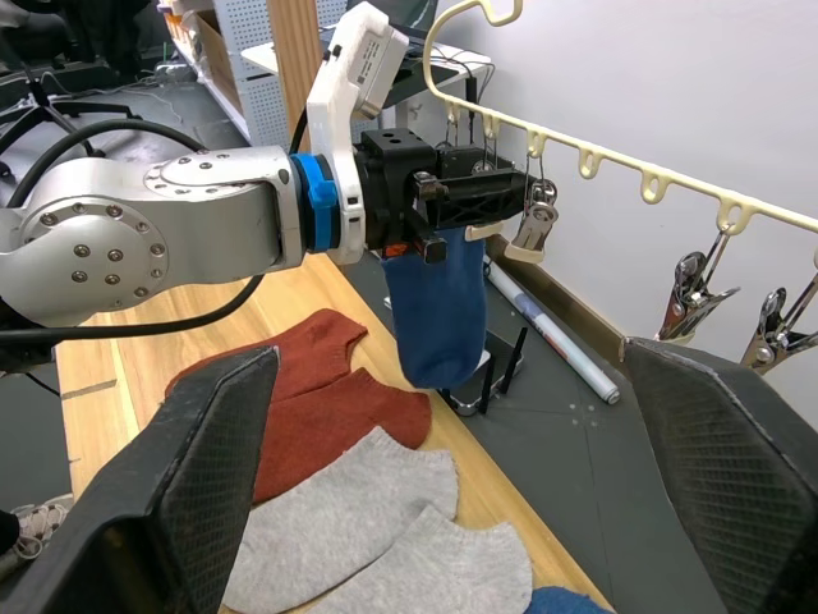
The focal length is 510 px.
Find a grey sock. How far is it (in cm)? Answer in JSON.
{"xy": [330, 525], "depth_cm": 37.8}
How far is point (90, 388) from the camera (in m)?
0.46
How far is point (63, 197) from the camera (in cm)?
19.6
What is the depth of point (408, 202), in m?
0.27
